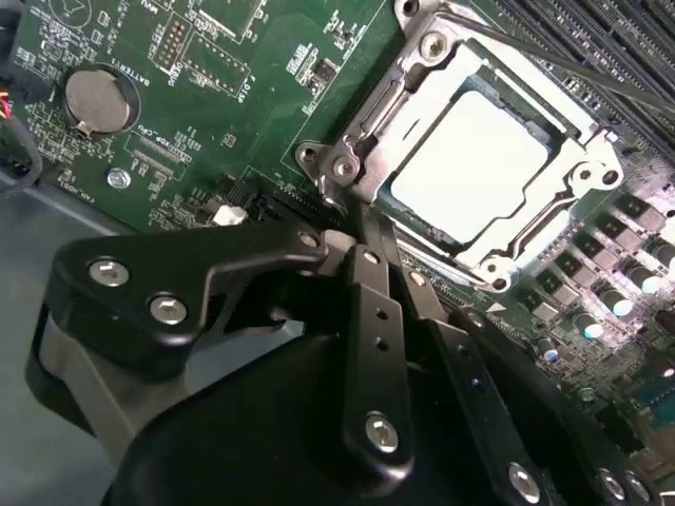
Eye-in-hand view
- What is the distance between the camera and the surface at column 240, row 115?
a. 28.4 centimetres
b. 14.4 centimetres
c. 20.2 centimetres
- b
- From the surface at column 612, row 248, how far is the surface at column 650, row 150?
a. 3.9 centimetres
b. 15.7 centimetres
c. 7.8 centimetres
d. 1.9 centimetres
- a
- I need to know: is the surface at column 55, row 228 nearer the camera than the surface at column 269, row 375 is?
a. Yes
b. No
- b
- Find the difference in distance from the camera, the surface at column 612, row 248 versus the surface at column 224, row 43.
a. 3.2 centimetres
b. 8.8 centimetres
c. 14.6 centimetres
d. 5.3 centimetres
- a
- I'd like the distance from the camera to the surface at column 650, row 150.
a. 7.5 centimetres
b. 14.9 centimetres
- b
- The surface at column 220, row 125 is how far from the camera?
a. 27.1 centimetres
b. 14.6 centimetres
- b
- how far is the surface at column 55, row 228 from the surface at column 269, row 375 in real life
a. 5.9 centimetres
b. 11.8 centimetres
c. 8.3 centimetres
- b
